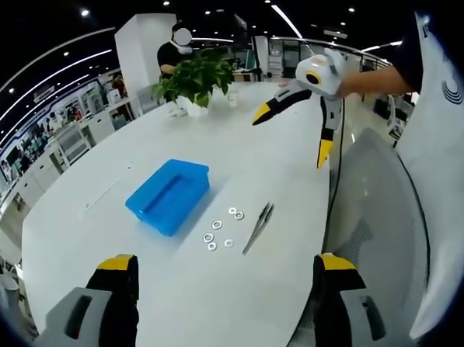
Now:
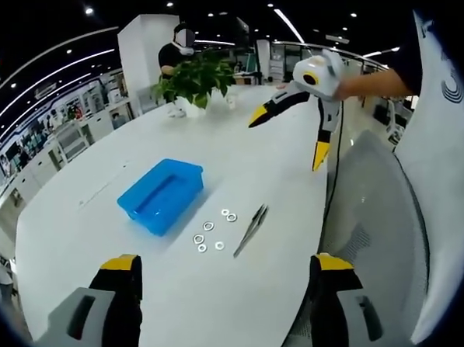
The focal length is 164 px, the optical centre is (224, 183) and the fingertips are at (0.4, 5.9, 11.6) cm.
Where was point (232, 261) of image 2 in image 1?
[241, 259]
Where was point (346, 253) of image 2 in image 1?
[350, 247]
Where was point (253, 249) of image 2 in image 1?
[260, 246]
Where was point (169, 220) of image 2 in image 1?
[178, 220]
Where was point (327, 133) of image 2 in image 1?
[330, 132]
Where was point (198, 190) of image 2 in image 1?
[205, 190]
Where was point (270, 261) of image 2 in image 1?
[277, 257]
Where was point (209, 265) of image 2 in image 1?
[219, 263]
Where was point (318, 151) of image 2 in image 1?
[322, 149]
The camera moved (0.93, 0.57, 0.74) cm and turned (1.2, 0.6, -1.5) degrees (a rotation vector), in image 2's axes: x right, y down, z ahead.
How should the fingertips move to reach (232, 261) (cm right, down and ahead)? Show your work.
In image 1: (241, 259)
Lens distortion: small
With the camera's turn undone = (241, 259) rotated by (-1.2, -0.6, 1.5) degrees = (237, 264)
Shift in x = 237 − 232 = 5 px, too small to triangulate
Depth ≈ 23.9 cm
Right of the camera ≈ 1.3 cm
Down from the camera ≈ 12.4 cm
From the fingertips = (right, down, depth) − fingertips = (1.3, 12.4, 23.9) − (0.4, 5.9, 11.6) = (0.9, 6.5, 12.3) cm
Between the fingers? no
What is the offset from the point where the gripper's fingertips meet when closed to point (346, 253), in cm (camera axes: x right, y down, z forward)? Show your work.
In image 1: (350, 247)
Lens distortion: too large to triangulate
Depth ≈ 20.4 cm
Right of the camera ≈ 21.0 cm
Down from the camera ≈ 12.0 cm
From the fingertips = (right, down, depth) − fingertips = (21.0, 12.0, 20.4) − (0.4, 5.9, 11.6) = (20.6, 6.1, 8.8) cm
Between the fingers? no
